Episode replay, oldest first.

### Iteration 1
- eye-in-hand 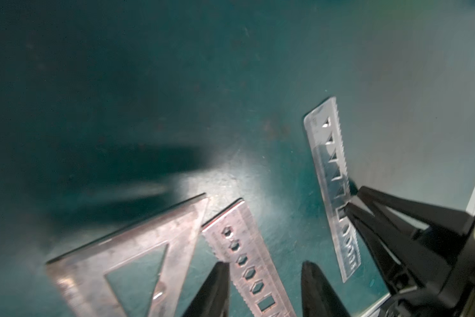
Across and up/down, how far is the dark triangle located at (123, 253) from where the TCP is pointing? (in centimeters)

6.9 centimeters left and 0.2 centimeters up.


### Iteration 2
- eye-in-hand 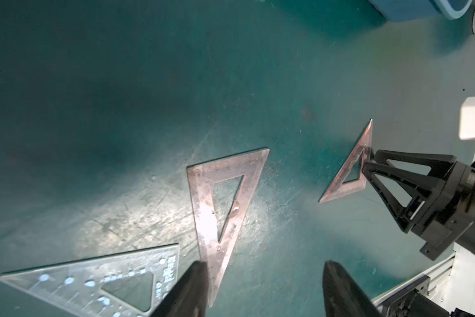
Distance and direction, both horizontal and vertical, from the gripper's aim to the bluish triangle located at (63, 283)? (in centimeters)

11.8 centimeters left and 3.1 centimeters down.

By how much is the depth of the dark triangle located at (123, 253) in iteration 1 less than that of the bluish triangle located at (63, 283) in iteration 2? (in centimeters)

2.1 centimeters.


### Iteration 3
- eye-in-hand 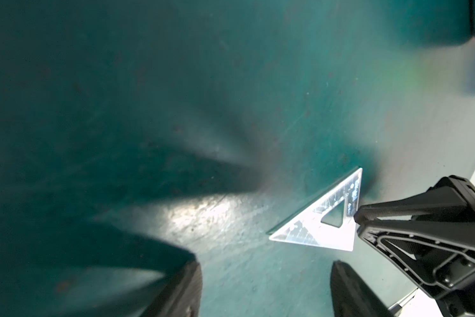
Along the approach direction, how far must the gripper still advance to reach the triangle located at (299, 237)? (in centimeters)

3.9 centimeters.

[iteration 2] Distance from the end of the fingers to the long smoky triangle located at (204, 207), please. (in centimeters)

8.5 centimeters.

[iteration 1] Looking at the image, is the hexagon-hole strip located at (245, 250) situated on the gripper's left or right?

Left.

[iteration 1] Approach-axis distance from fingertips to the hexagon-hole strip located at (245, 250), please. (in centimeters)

4.1 centimeters.

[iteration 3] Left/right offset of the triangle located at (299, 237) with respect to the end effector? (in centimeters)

2.1 centimeters right.

